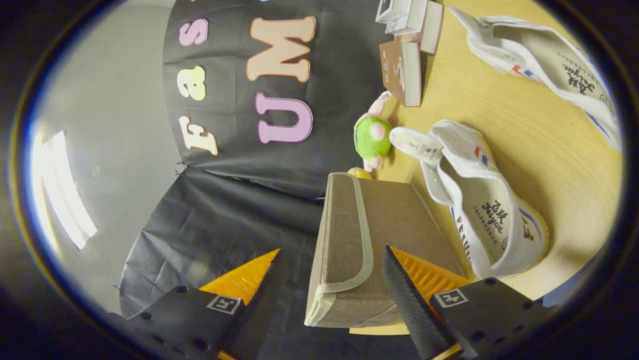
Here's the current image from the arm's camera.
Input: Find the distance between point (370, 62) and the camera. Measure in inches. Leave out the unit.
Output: 28.1
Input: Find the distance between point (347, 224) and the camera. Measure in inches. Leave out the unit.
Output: 8.6
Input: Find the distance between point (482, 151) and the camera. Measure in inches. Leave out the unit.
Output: 5.2
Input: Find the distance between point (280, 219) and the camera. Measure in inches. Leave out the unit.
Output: 42.7
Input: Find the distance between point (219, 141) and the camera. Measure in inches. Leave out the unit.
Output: 45.3
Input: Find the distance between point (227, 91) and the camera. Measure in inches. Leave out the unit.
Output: 35.7
